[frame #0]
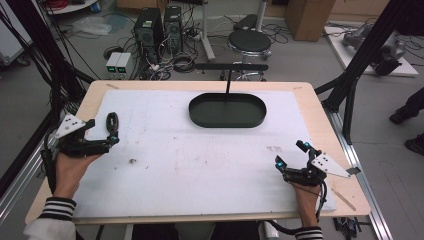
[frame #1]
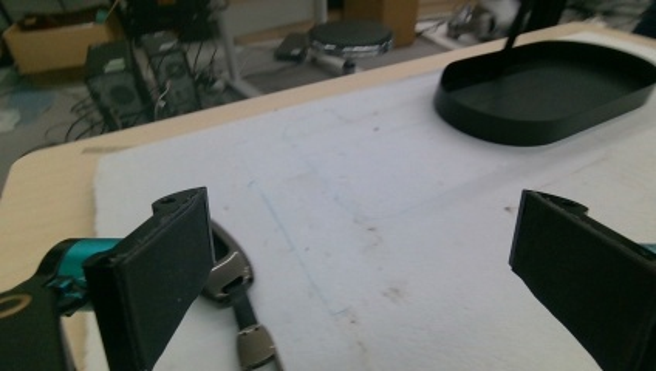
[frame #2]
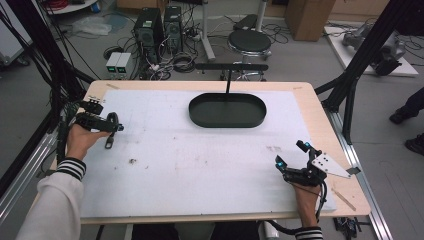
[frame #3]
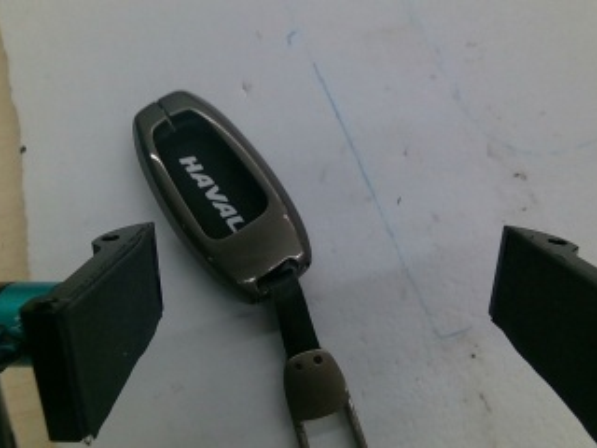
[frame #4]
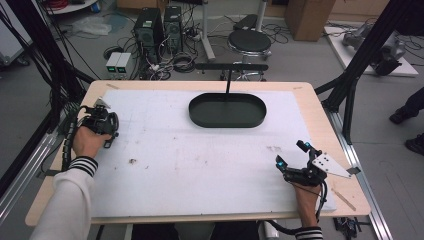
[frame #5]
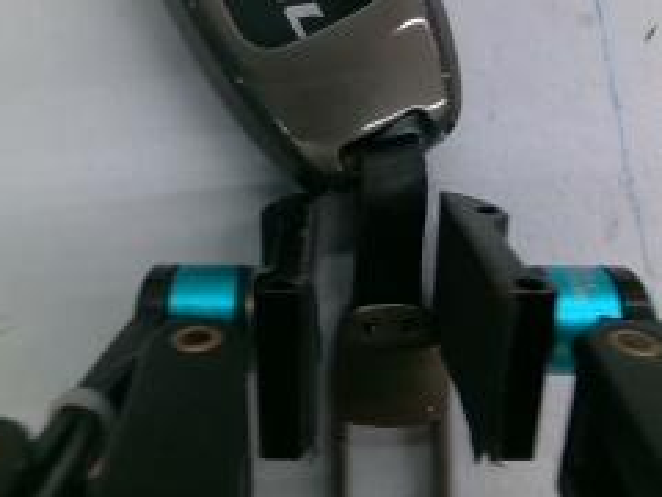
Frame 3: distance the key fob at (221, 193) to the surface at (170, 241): 0.029 metres.
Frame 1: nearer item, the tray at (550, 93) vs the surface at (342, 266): The surface at (342, 266).
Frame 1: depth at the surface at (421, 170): 0.313 metres.
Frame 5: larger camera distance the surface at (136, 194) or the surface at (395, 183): The surface at (136, 194).
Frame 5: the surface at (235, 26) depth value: 0.094 metres.
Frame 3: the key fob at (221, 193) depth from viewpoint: 0.150 metres.
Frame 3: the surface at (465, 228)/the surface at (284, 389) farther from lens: The surface at (465, 228).
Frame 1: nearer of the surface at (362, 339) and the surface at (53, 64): The surface at (362, 339).
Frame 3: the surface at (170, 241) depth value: 0.157 metres.
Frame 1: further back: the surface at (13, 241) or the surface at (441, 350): The surface at (13, 241).
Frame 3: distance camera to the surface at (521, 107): 0.180 metres.
